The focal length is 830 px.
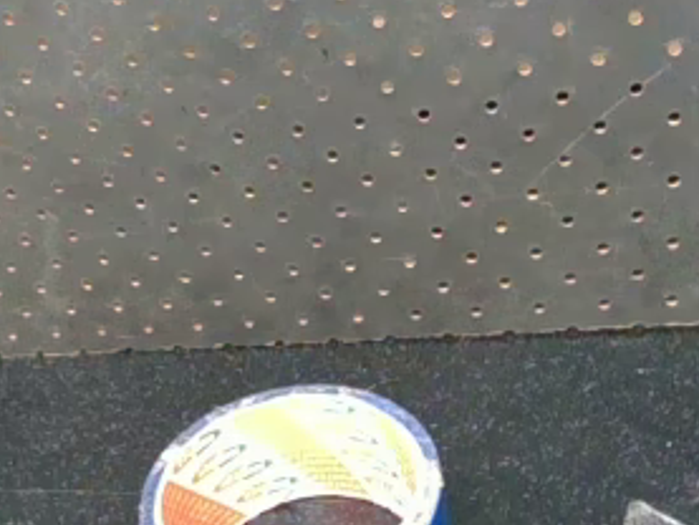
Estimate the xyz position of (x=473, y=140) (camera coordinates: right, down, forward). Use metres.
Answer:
(0.047, -0.048, 0.338)

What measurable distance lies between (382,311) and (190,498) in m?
0.145

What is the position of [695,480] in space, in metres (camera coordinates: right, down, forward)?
(0.114, 0.073, 0.295)

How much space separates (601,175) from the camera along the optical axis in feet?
1.111

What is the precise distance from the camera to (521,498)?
0.297 m

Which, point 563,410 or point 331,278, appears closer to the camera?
point 563,410

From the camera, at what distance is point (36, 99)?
0.352m

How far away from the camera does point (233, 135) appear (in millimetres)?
349

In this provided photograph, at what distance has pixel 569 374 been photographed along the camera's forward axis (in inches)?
13.75

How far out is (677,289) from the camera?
1.169 feet

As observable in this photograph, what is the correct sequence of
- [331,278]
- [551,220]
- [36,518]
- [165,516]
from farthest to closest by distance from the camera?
[331,278] → [551,220] → [36,518] → [165,516]

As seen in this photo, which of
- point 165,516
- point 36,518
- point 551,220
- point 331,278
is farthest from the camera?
point 331,278

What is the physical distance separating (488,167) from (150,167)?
0.144m

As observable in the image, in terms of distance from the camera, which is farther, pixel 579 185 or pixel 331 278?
pixel 331 278

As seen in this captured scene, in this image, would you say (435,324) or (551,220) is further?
(435,324)

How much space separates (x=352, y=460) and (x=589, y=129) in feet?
0.508

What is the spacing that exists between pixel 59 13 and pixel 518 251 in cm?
21.6

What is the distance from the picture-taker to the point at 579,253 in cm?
35.4

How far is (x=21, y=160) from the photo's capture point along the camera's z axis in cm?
36.6

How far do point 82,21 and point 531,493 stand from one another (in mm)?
254

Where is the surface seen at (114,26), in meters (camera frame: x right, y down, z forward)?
(-0.098, -0.098, 0.334)

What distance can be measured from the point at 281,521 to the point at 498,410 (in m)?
0.097

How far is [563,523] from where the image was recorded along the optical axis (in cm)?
28.5
